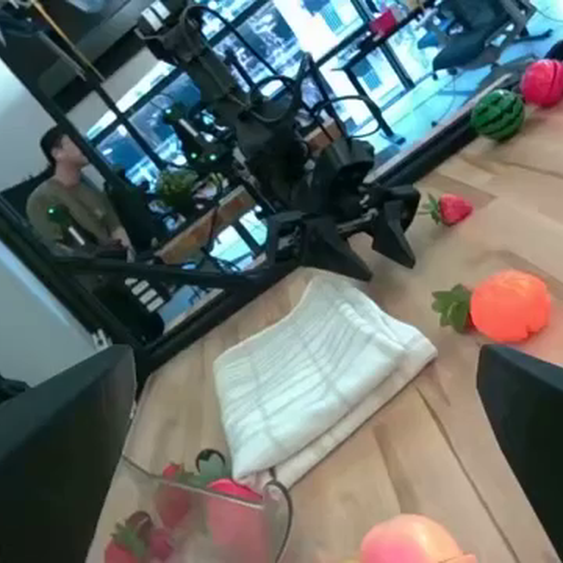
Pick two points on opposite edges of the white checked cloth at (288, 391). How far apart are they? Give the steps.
Real size ≈ 17.4 cm
Edge pixels: (229, 443), (383, 311)
Size in the image = √((383 − 229)² + (443 − 311)²) = 203 px
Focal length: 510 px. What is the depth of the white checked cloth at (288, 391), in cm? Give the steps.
Distance = focal length × real size / size in the image = 510 × 17.4 / 203 = 43.7 cm
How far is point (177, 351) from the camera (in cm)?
81.6
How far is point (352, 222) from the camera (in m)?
0.551
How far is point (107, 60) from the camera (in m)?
4.483
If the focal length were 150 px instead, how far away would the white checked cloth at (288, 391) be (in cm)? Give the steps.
Distance = focal length × real size / size in the image = 150 × 17.4 / 203 = 12.9 cm
